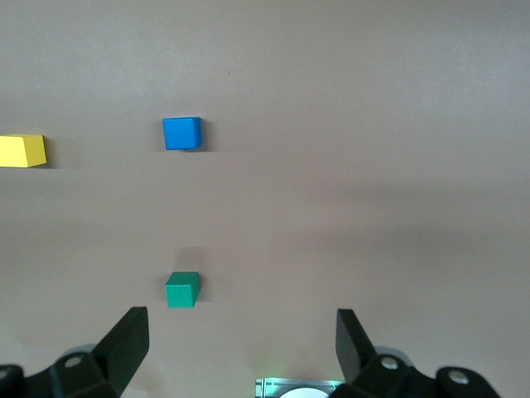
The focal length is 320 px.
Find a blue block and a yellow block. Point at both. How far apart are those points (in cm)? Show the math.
Blue block: at (182, 133), depth ≈ 50.6 cm
Yellow block: at (22, 150), depth ≈ 51.7 cm
Difference in the image plane ≈ 26.6 cm
Depth difference = 51.7 - 50.6 = 1.1 cm
Distance = √(difference in the image plane² + depth difference²) = √(26.6² + 1.1²) = 26.6 cm
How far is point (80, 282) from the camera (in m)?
0.639
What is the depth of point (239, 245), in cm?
61.2
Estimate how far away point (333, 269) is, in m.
0.622
